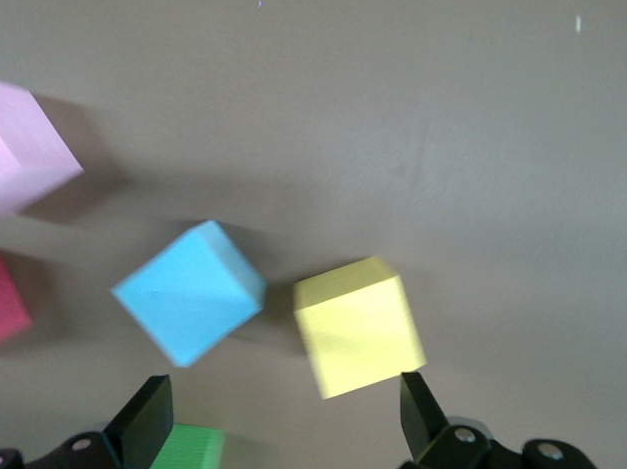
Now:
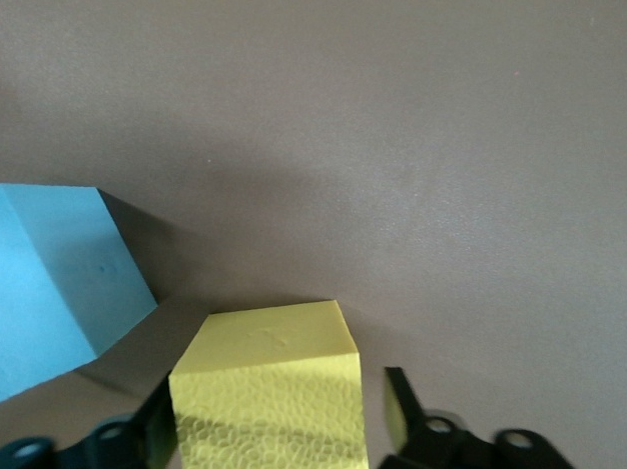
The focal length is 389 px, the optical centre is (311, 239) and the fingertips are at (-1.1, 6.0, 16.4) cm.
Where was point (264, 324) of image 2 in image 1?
[335, 278]
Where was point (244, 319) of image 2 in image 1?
[322, 278]
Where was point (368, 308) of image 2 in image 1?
[396, 256]
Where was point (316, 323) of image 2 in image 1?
[366, 271]
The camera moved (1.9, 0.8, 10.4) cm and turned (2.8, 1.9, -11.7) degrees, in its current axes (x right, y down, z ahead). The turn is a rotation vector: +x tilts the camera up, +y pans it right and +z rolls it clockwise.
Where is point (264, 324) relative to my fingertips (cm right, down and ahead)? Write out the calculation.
In image 1: (335, 278)
Lens distortion: small
With the camera's turn undone = (335, 278) rotated by (-2.8, -1.9, 11.7) degrees = (312, 300)
Disparity in x = 312 - 264 = 48 px
Pixels from centre = 312 - 311 = 1 px
Depth = (focal length * move right - pixels from centre * move ahead) / disparity = (389 * 1.9 - 1 * 10.4) / 48 = (739.1 - 10.4) / 48 = 728.7 / 48 = 15.2 cm
Right of the camera = (x - centre x) * depth / focal length = (264 - 311) * 15.2 / 389 = -1.8 cm
Down from the camera = (y - centre y) * depth / focal length = (324 - 239) * 15.2 / 389 = 3.3 cm
Offset = (right, down, depth) - fingertips = (-1.8, 3.3, 15.2) - (-1.1, 6.0, 16.4) = (-0.7, -2.7, -1.2) cm
Between the fingers? no
